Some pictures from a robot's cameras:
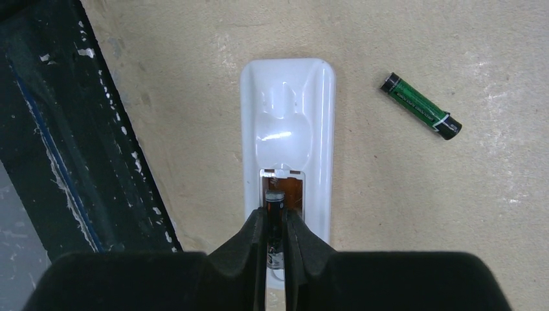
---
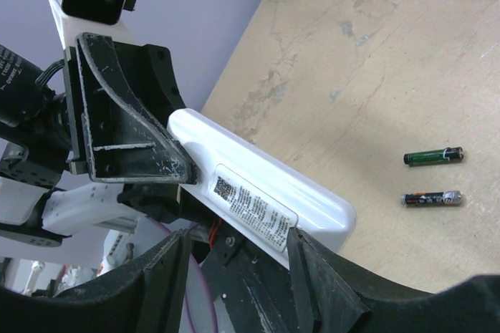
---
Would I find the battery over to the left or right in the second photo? Right.
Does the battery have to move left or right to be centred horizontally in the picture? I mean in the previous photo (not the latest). Left.
